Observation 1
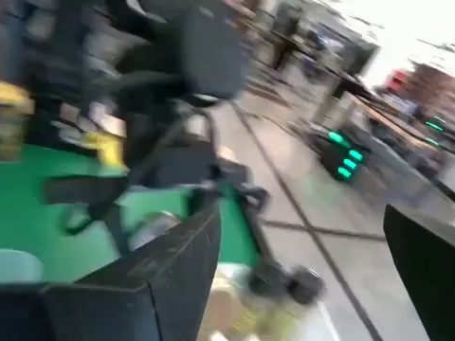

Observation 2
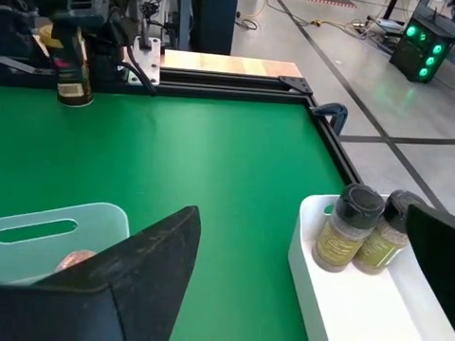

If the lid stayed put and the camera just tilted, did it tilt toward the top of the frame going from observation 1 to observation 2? No
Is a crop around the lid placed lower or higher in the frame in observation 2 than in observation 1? Higher
